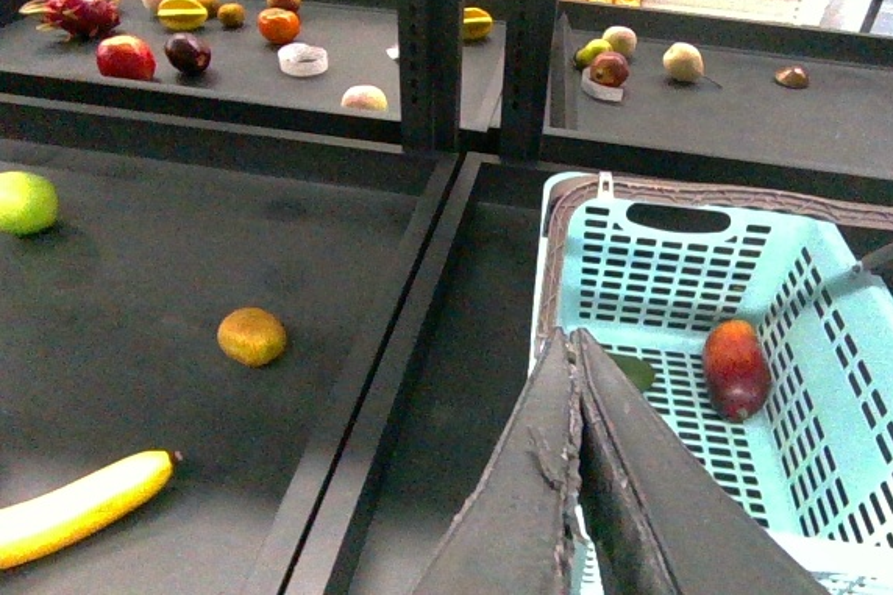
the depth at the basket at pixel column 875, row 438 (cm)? 47.7 cm
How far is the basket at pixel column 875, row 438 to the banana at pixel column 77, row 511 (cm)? 63.2 cm
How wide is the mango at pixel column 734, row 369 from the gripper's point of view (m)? 0.063 m
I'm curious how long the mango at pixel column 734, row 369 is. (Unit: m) 0.101 m
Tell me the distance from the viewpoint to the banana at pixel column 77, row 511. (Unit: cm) 49.4 cm
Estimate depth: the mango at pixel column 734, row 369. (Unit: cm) 63.3 cm
